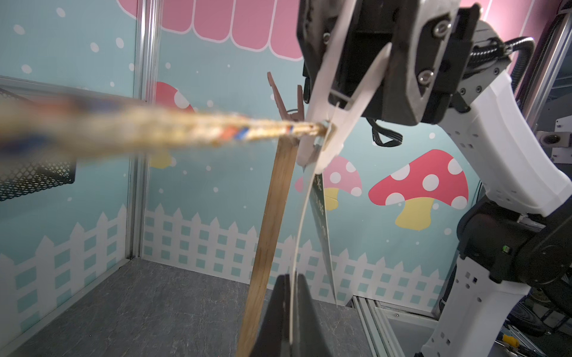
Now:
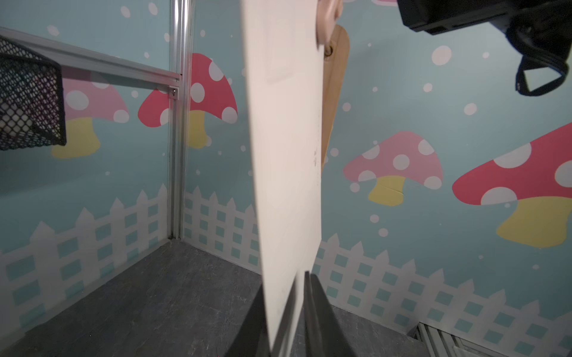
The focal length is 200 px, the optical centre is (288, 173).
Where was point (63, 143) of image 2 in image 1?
[72, 181]
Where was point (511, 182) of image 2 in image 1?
[401, 189]
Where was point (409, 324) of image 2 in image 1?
[346, 298]
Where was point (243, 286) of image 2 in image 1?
[212, 290]
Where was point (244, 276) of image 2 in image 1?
[212, 282]
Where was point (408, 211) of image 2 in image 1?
[341, 212]
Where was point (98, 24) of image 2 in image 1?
[69, 60]
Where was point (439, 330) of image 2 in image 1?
[366, 298]
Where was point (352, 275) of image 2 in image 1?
[304, 267]
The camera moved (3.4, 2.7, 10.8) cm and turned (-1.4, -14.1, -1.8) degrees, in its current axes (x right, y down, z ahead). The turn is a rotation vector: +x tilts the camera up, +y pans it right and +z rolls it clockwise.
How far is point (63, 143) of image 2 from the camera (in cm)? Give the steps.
Match in image 1: (72, 181)
Lens distortion: small
With the camera's turn undone = (72, 181) rotated by (1.4, 14.1, 1.8) degrees = (158, 170)
Shift in x = 158 - 63 = 95 px
Pixels from centre = 158 - 288 = -130 px
Depth = (focal length * move right - pixels from centre * move ahead) / shift = (200 * 3.4 - (-130) * 10.8) / 95 = (680 - (-1404)) / 95 = 2084 / 95 = 21.9 cm
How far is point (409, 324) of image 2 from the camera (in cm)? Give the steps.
Match in image 1: (346, 298)
Lens distortion: small, but non-square pixels can throw off triangulation
Estimated depth: about 50.9 cm
